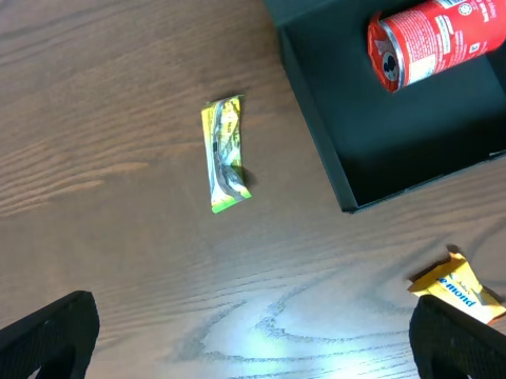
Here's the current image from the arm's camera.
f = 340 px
### How far must you still advance to be level with the green packet seen at (221, 111) in mm? Leave out the unit.
288

### Tell me which way, left or right, the TCP should go for the box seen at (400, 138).
right

### Along the approach axis only, how far from the fingertips to the box in mm? Leave out the unit.
276

### tcp to the yellow snack packet seen at (449, 282) along the approach axis, how far
Use mm. Leave out the unit.
180

### Figure out whether the yellow snack packet seen at (449, 282) lies left or right of the hand.
right

### Relative to the hand, does the green packet seen at (221, 111) fall on the left or right?
left

